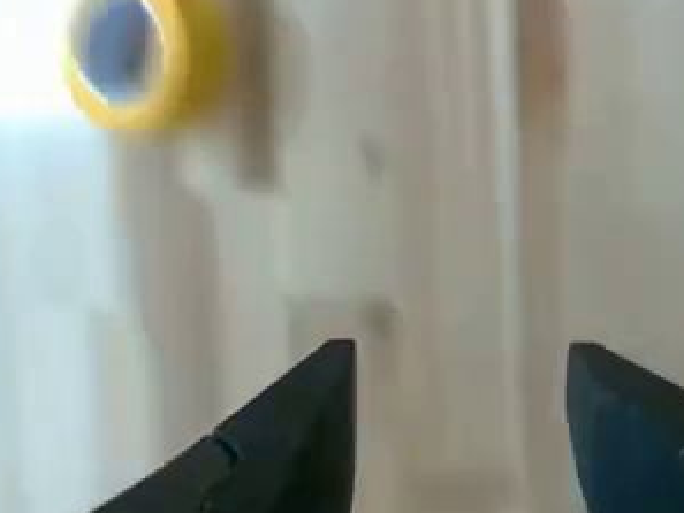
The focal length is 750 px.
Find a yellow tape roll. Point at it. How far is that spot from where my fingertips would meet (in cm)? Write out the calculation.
Where the fingertips would meet: pixel (458, 385), depth: about 11.0 cm
Yellow tape roll: pixel (146, 40), depth: about 26.6 cm
Forward = object depth - fingertip depth = 26.6 - 11.0 = 15.6 cm
Right of the fingertips: about -9.7 cm
Down from the fingertips: about -9.6 cm
Total distance = sqrt(forward^2 + right^2 + down^2) = sqrt(15.6^2 + (-9.7)^2 + (-9.6)^2) = 20.7 cm
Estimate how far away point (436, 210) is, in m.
0.245
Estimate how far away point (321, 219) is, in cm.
26.5
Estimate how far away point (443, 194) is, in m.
0.244
